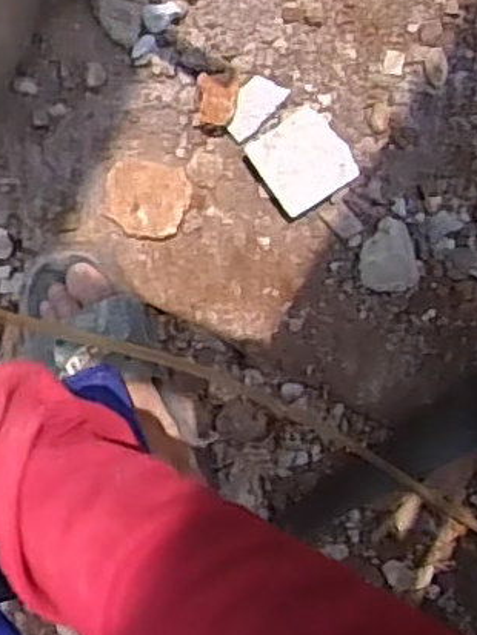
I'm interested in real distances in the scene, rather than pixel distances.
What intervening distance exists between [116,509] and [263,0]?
1.707ft

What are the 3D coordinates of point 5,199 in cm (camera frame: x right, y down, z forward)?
(-20.1, -10.3, 81.8)

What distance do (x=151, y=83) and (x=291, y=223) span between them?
0.17 m

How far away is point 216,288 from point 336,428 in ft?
0.55

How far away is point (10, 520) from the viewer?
1.179ft

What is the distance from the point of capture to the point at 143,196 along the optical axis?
776mm

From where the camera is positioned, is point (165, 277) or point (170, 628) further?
point (165, 277)

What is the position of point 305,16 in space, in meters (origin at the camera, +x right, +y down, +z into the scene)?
(0.055, -0.247, 0.741)

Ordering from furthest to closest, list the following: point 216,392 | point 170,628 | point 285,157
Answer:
point 216,392 > point 285,157 > point 170,628

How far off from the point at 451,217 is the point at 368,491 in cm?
26.1

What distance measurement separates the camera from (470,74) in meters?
0.72

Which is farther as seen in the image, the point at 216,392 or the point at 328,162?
the point at 216,392

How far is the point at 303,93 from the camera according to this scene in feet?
2.46

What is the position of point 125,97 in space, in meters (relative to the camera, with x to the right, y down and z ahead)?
(-0.093, -0.184, 0.774)

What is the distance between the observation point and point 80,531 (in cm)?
34.8

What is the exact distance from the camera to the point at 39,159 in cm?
79.0

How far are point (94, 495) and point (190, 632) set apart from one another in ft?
0.21

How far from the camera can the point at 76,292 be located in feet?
2.58

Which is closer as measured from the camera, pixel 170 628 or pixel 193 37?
pixel 170 628

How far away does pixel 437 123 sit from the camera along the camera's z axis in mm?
742

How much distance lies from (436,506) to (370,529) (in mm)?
65

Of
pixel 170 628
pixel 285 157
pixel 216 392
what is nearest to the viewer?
pixel 170 628

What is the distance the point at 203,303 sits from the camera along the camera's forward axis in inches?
31.89
